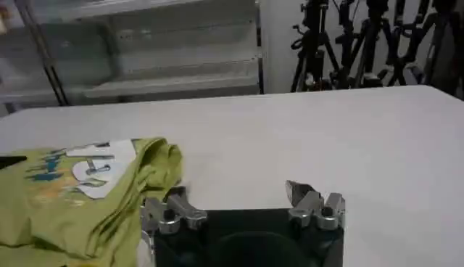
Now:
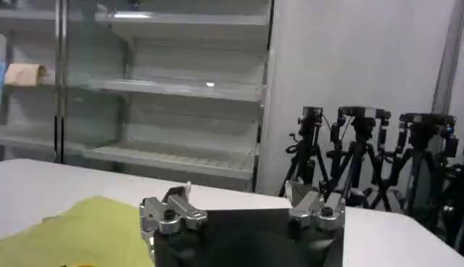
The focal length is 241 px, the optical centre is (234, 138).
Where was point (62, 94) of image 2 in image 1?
[38, 36]
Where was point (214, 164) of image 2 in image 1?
[218, 76]
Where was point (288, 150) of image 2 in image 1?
[293, 46]
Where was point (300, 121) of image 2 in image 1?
[303, 8]
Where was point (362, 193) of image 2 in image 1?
[376, 76]
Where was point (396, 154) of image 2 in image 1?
[416, 25]
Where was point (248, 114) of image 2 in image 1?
[243, 13]
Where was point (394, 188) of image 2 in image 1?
[412, 64]
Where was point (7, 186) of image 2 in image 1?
[23, 136]
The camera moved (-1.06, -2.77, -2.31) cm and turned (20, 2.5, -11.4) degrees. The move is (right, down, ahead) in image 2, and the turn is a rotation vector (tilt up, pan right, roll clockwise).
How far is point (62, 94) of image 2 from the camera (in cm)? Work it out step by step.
Same point in image 1: (38, 36)
Lens distortion: small
Without the rotation = (38, 36) rotated by (-20, -2.5, 11.4) degrees = (56, 89)
Disparity in x = 56 - 62 = -6 px, too small to triangulate
Depth by eye: about 114.0 cm
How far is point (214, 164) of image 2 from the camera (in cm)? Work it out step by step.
Same point in image 1: (218, 76)
Lens distortion: small
Without the rotation = (218, 76) rotated by (-20, -2.5, 11.4) degrees = (212, 158)
Disparity in y = 158 - 164 = -6 px, too small to triangulate
Depth by eye: about 122.4 cm
